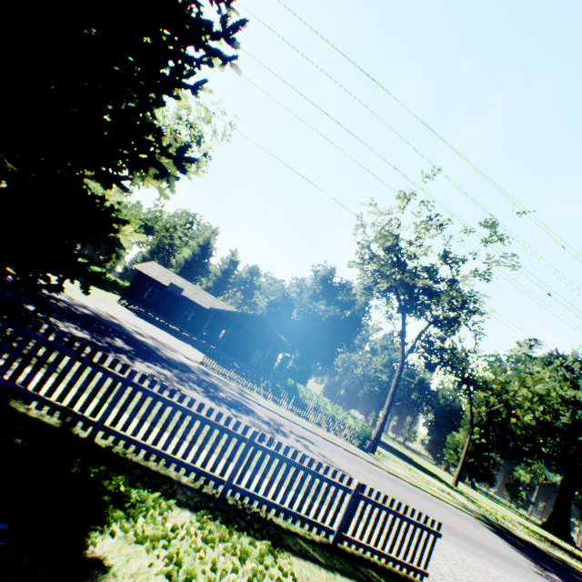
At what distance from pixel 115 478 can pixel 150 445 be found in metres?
0.90

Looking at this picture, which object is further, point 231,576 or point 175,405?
point 175,405

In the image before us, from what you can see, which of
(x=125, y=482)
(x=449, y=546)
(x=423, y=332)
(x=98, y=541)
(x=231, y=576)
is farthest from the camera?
(x=423, y=332)

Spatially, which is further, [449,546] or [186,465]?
[449,546]

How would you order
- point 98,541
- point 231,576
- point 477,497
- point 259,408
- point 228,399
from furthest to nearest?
point 477,497 → point 259,408 → point 228,399 → point 231,576 → point 98,541

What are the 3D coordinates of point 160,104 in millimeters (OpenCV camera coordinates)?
(-2000, -2865, 4461)

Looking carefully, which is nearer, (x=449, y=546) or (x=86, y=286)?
(x=86, y=286)

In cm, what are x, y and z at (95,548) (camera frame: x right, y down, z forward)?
(-206, 271, 306)

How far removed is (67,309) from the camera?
14344 mm

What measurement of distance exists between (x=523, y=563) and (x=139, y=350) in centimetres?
2159

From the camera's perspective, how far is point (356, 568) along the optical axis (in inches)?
216

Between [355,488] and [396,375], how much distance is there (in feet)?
75.5

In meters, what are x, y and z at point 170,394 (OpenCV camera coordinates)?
(-2.22, 1.90, 5.35)

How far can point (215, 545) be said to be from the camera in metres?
4.02

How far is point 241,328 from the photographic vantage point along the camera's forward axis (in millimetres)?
37438

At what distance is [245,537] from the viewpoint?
4.59 meters

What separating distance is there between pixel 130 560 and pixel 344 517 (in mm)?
4256

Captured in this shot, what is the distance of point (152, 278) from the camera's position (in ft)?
116

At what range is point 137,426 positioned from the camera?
5.15 metres

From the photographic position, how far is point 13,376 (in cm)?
474

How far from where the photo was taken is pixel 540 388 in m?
42.2

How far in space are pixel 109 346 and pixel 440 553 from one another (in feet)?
44.4

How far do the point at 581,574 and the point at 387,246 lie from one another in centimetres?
2968
